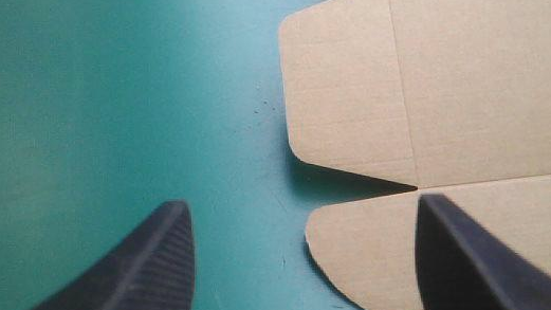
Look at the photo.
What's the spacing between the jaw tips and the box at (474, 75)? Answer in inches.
~12.1 in
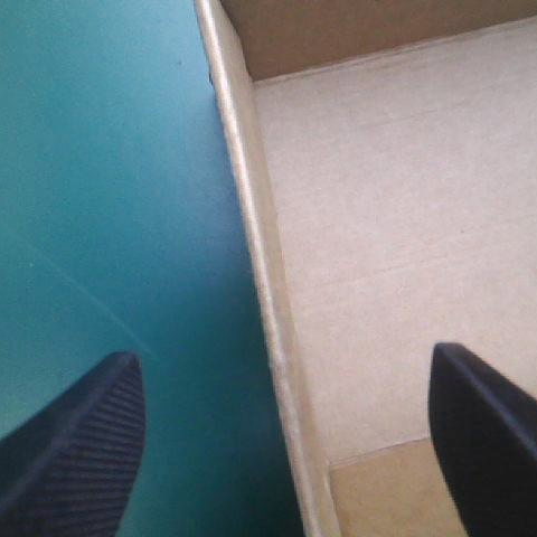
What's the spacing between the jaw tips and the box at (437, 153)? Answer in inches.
~6.9 in
